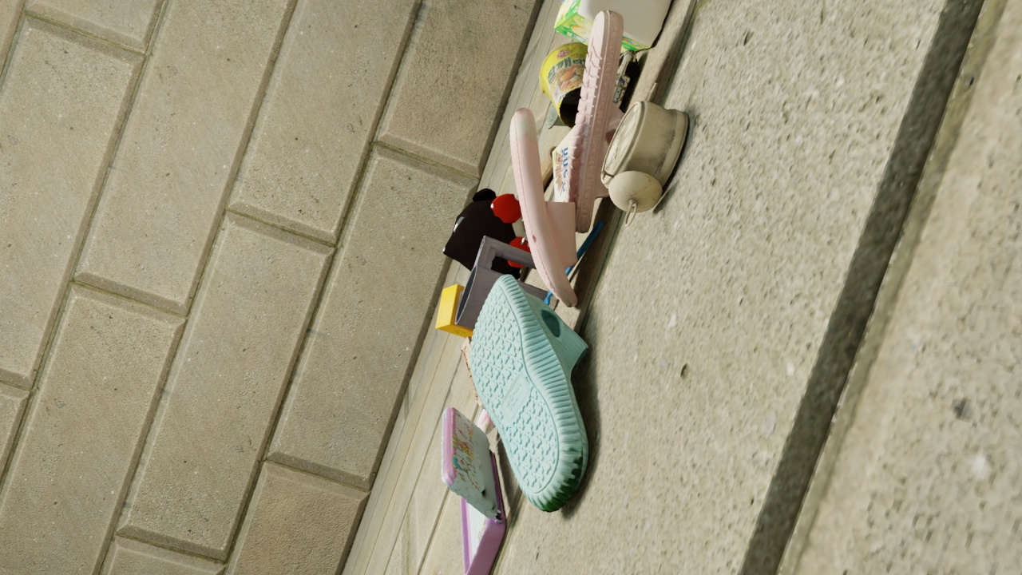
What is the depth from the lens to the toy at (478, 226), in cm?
123.5
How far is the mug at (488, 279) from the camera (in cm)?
96.2
